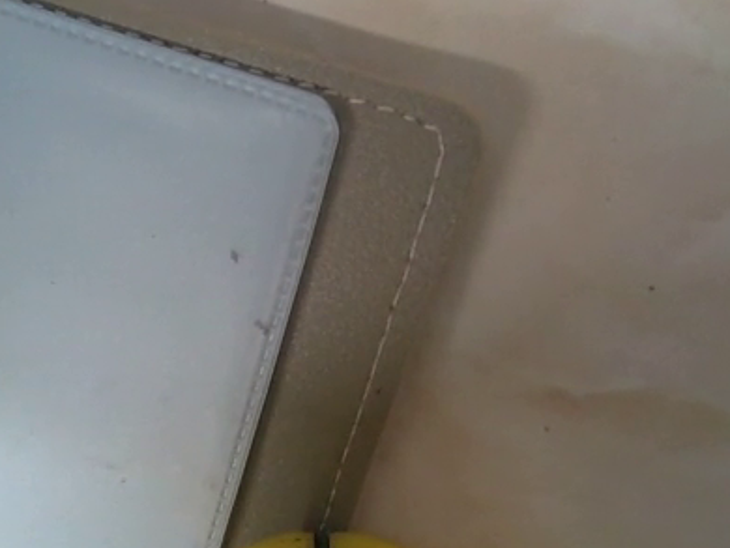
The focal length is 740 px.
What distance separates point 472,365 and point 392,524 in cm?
2.3

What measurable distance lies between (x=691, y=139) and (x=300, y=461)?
0.057m

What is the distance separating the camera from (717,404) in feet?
0.270

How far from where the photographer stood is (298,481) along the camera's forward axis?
3.57 inches

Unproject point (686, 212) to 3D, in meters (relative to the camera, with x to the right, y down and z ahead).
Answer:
(0.034, -0.007, 0.080)

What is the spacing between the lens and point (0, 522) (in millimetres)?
97

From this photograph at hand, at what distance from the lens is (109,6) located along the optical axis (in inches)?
3.50

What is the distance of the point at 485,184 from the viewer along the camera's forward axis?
8.4 cm

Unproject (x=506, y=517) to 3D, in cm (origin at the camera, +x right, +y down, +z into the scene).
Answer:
(1.7, 2.9, 8.8)

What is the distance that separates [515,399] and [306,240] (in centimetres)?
3.1

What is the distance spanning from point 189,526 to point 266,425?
18 mm

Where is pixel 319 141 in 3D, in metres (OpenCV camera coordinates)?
(-0.005, -0.015, 0.082)

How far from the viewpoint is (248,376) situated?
88mm

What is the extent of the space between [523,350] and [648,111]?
0.029 metres

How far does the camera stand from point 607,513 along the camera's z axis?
0.086 metres

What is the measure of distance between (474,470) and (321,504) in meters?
0.019

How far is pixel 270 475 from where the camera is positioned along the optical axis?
0.091 metres

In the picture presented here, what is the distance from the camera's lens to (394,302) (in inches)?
3.39
